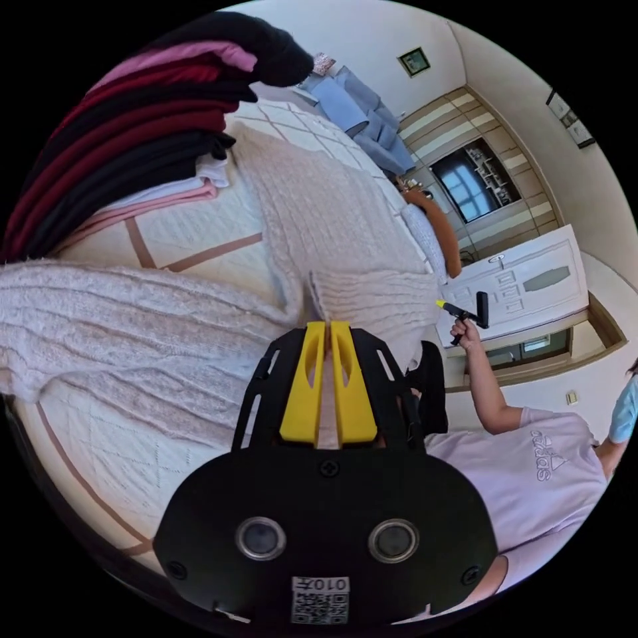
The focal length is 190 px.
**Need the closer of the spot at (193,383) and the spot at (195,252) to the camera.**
the spot at (193,383)

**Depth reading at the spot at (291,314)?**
0.188 m

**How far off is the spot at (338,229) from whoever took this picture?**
0.323 m

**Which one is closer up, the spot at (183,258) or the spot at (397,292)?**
the spot at (183,258)

